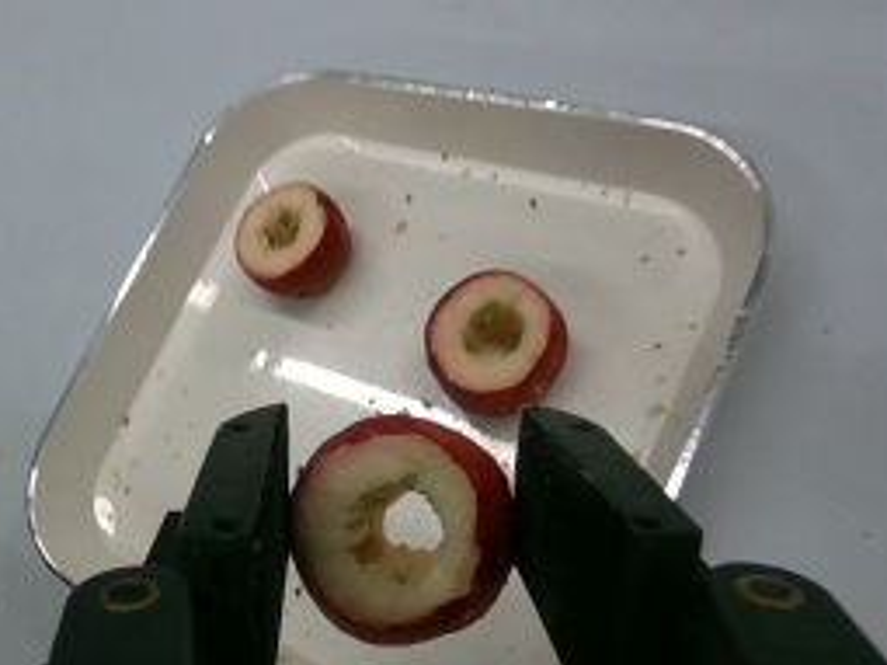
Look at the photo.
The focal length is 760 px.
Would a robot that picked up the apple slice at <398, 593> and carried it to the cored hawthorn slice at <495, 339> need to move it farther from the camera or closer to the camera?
farther
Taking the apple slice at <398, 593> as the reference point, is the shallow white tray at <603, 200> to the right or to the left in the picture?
right
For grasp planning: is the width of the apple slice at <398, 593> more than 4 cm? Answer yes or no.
no
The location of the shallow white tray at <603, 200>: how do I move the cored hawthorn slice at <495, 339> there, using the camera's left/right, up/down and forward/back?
2.9 cm right / 3.4 cm up / 1.4 cm forward
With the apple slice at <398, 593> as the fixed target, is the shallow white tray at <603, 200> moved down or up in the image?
down
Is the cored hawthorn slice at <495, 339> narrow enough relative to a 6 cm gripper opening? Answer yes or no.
yes
